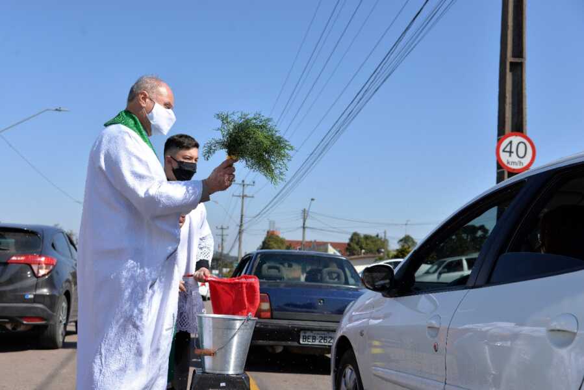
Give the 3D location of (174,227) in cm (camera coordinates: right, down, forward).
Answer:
(-54, 15, 334)

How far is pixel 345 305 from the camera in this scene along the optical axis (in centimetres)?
865

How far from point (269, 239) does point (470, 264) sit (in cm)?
7543

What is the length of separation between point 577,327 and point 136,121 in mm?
2203

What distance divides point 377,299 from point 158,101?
1.96 m

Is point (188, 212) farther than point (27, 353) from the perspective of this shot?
No

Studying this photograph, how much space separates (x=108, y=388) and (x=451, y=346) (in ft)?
4.99

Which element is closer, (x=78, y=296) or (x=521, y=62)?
(x=78, y=296)

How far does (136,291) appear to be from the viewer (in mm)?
3182

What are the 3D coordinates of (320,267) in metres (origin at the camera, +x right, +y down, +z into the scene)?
(0.38, 0.97, 9.67)

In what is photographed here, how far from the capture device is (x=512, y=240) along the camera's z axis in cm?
320

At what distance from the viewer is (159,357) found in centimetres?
339

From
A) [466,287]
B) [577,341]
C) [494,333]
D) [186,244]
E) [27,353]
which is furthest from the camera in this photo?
[27,353]

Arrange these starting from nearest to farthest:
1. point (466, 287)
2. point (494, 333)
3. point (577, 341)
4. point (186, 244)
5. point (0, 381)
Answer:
point (577, 341)
point (494, 333)
point (466, 287)
point (186, 244)
point (0, 381)

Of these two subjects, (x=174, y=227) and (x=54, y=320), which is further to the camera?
(x=54, y=320)

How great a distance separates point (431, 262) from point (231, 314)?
1461 mm

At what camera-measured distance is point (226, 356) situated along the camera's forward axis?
4.71 m

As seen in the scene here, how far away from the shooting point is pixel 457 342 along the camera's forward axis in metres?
3.17

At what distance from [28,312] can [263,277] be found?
3011 millimetres

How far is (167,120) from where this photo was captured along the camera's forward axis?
3684mm

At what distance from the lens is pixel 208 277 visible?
201 inches

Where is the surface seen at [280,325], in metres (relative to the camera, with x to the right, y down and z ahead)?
(-0.13, 1.51, 8.44)

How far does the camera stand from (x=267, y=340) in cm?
842
